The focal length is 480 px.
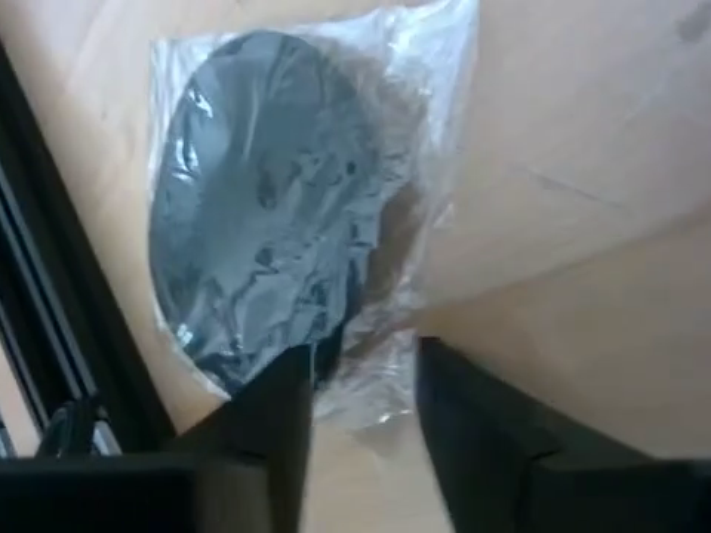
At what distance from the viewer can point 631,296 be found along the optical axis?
7.8 cm

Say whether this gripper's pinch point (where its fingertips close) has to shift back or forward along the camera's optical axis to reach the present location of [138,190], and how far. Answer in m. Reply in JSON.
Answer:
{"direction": "forward", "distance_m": 0.036}

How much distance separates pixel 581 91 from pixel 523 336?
0.041 metres

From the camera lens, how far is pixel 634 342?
7.9 centimetres

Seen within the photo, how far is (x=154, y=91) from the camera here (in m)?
0.129

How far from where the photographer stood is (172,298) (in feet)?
0.396

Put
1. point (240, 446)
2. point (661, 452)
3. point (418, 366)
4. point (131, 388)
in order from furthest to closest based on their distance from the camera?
point (131, 388), point (418, 366), point (661, 452), point (240, 446)

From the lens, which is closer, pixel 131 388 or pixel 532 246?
pixel 532 246

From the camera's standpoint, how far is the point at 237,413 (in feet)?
0.227

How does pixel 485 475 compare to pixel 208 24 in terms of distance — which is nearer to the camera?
pixel 485 475

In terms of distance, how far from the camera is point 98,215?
0.531 ft

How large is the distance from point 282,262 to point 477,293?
0.041 meters

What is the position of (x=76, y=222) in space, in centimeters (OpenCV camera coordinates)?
(-10.4, -1.6, 17.0)

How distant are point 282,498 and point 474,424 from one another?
0.103 feet

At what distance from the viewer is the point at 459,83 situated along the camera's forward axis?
0.082m

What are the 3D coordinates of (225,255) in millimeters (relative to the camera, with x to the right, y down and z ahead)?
(-30, -3, 110)

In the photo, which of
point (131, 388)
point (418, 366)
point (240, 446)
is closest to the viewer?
point (240, 446)

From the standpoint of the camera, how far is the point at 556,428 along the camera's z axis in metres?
0.067

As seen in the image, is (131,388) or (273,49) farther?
(131,388)

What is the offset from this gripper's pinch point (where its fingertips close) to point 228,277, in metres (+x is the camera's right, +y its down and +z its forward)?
(-0.031, -0.018, 0.001)

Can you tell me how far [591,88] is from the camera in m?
0.075

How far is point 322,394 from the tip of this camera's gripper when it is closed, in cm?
1.3

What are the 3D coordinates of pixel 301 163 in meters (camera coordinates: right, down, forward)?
(-0.011, -0.021, 0.097)

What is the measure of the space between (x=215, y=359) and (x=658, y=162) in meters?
0.097

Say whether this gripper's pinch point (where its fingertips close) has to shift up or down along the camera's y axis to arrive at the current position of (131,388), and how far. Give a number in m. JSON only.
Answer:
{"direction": "down", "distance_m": 0.023}

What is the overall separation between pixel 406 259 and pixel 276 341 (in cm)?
3.6

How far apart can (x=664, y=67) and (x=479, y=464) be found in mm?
63
